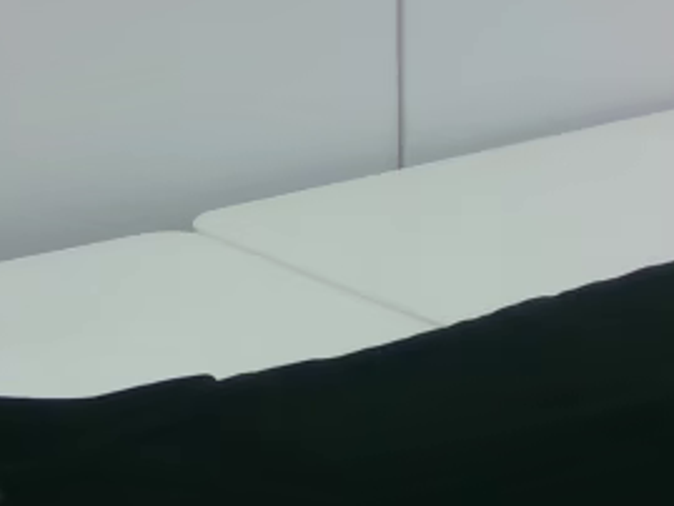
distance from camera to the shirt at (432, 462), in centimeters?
It's roughly 53 cm from the lens.
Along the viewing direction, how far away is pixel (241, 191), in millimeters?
Maybe 932 mm.
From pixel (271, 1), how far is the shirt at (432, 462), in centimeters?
Roughly 44 cm.
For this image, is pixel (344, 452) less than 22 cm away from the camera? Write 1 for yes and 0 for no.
0
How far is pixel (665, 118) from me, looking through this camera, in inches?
About 42 in from the camera.
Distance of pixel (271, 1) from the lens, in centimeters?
I'd say 91 cm.
